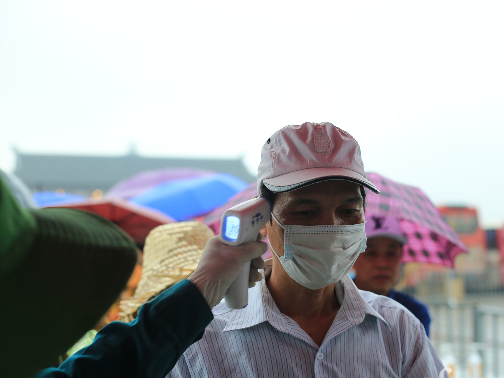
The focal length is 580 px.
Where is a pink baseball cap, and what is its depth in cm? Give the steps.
Pixel: (309, 158)
Endpoints: (261, 160), (360, 155)
Span in the image = √((360 − 261)² + (160 − 155)²) = 99 px
Physical span ≈ 20.9 cm
Distance = focal length × physical span ÷ span in the image = 580 × 20.9 ÷ 99 = 122.4 cm
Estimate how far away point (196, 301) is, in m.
0.934
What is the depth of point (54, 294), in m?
0.743
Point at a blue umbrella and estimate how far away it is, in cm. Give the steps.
Pixel: (190, 195)
Endpoints: (132, 202), (247, 185)
Span in the image = √((247 − 132)² + (202 − 185)²) = 116 px
Physical span ≈ 68.6 cm
Distance = focal length × physical span ÷ span in the image = 580 × 68.6 ÷ 116 = 343.0 cm
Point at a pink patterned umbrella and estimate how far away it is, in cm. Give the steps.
Pixel: (395, 206)
Endpoints: (210, 212), (456, 234)
Span in the image = √((456 − 210)² + (234 − 212)²) = 247 px
Physical span ≈ 80.4 cm
Distance = focal length × physical span ÷ span in the image = 580 × 80.4 ÷ 247 = 188.8 cm
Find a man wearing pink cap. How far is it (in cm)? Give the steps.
Pixel: (386, 264)
Endpoints: (366, 212), (428, 336)
Span in the image = √((428 − 366)² + (336 − 212)²) = 139 px
Physical span ≈ 44.1 cm
Distance = focal length × physical span ÷ span in the image = 580 × 44.1 ÷ 139 = 184.0 cm
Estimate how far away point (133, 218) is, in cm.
218.0
